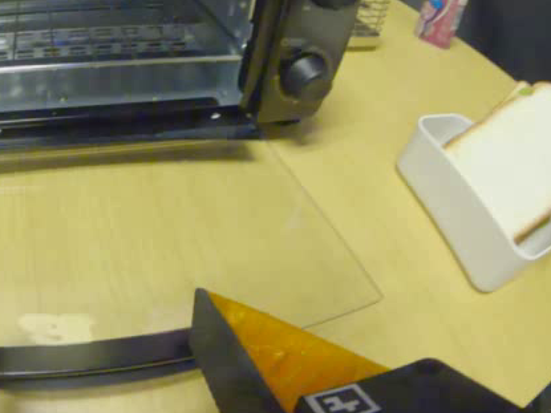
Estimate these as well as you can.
[request] Give an estimate of the distance between pixel (159, 355) and pixel (304, 364). Give it in millimetres.
[reply] approx. 82 millimetres
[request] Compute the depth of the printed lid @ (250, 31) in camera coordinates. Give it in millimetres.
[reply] I don't see the printed lid anywhere in the frame.
[request] For pixel (19, 405) and pixel (226, 245), whose distance to the camera is larger?
[reply] pixel (226, 245)
[request] Please tell me the depth of the black toaster oven @ (302, 19) as seen from the camera. Give it in millimetres.
[reply] approx. 249 millimetres
